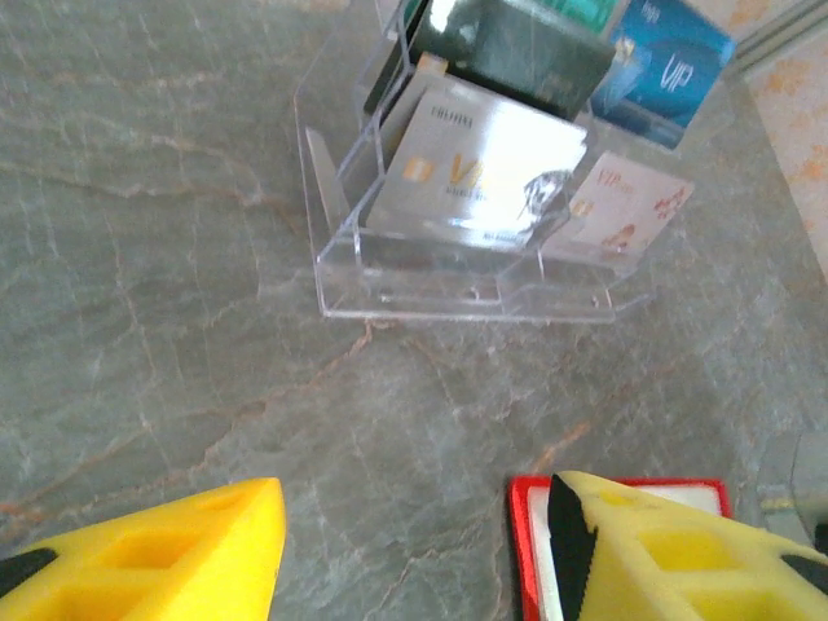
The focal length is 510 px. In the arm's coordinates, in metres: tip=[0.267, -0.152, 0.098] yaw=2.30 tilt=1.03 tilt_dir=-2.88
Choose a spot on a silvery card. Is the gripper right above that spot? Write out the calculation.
Silvery card: at (480, 161)
Where the gripper would land: (248, 515)
Error right in the picture ≈ 0.051 m
Error up in the picture ≈ 0.123 m
Picture right, in the arm's axes = (cos(yaw), sin(yaw)) = (cos(2.30), sin(2.30)) = (-0.666, 0.746)
Picture up, in the arm's axes = (-sin(yaw), cos(yaw)) = (-0.746, -0.666)
Move = error right × picture right + error up × picture up = 0.051 × (-0.666, 0.746) + 0.123 × (-0.746, -0.666) = (-0.126, -0.044) m
New position = tip + move = (0.267, -0.152) + (-0.126, -0.044) = (0.141, -0.196) m
Distance to move = √((-0.126)² + (-0.044)²) = 0.133 m
Lined up (within 0.02 m)? 0.133 ≥ 0.02, so no
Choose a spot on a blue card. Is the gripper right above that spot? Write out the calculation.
Blue card: at (666, 71)
Where the gripper would land: (248, 515)
Error right in the picture ≈ 0.137 m
Error up in the picture ≈ 0.191 m
Picture right, in the arm's axes = (cos(yaw), sin(yaw)) = (cos(2.30), sin(2.30)) = (-0.666, 0.746)
Picture up, in the arm's axes = (-sin(yaw), cos(yaw)) = (-0.746, -0.666)
Move = error right × picture right + error up × picture up = 0.137 × (-0.666, 0.746) + 0.191 × (-0.746, -0.666) = (-0.234, -0.025) m
New position = tip + move = (0.267, -0.152) + (-0.234, -0.025) = (0.033, -0.177) m
Distance to move = √((-0.234)² + (-0.025)²) = 0.235 m
Lined up (within 0.02 m)? 0.235 ≥ 0.02, so no
